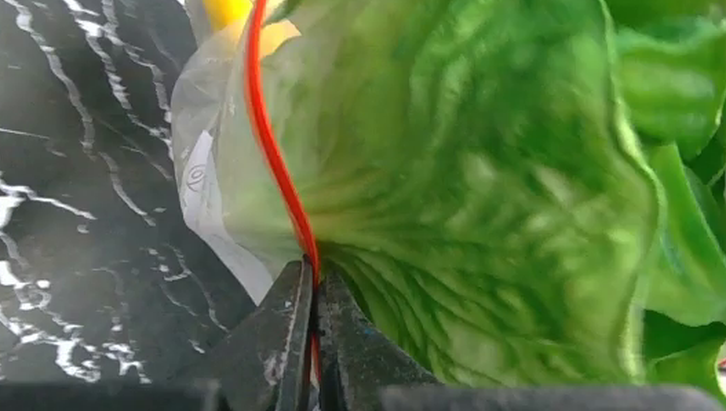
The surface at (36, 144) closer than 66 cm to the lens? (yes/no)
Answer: yes
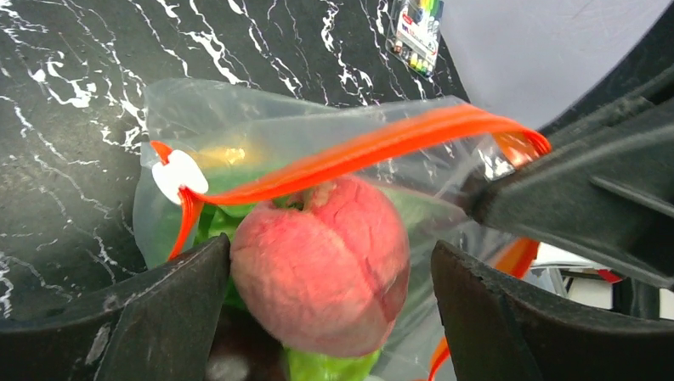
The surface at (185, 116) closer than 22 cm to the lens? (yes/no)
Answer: no
